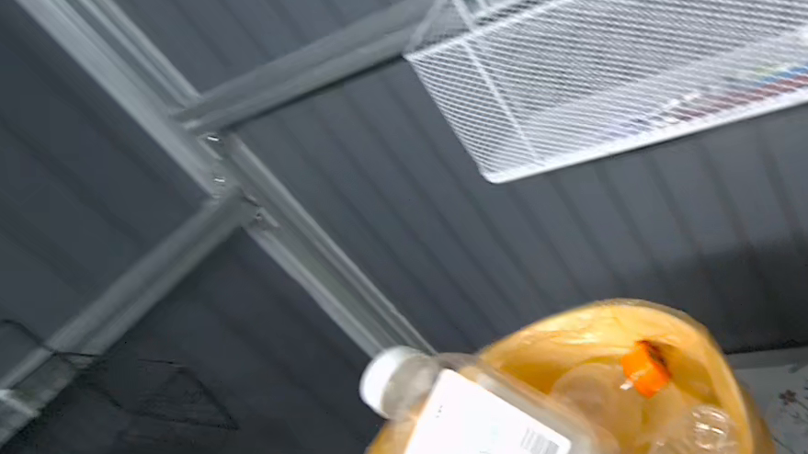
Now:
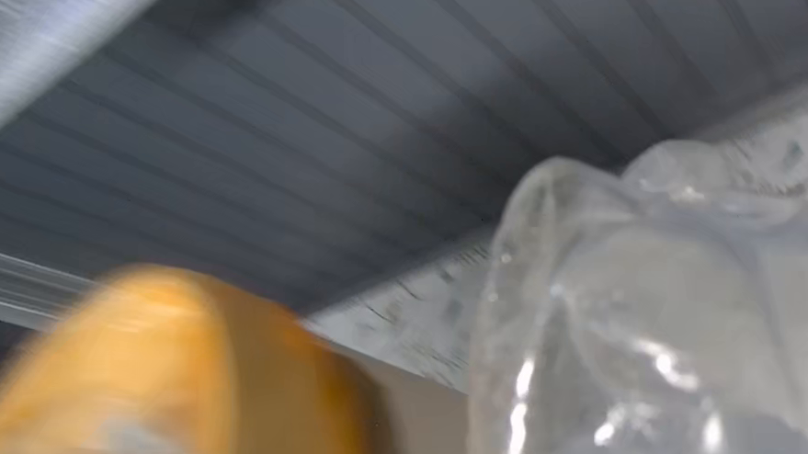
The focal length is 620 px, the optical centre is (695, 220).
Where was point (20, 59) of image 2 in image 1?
[574, 152]
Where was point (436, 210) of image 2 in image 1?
hidden
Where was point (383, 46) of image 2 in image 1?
[717, 199]
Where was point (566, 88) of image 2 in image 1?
out of view
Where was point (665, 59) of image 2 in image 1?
out of view
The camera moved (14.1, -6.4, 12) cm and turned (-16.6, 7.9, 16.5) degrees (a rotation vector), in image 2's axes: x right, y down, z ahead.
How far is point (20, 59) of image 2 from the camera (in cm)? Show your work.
Same point in image 1: (574, 152)
Lens distortion: small, but non-square pixels can throw off triangulation
Estimated depth ≈ 29.0 cm
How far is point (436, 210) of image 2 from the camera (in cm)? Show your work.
Same point in image 1: hidden, so can't triangulate
Estimated depth ≈ 64.4 cm
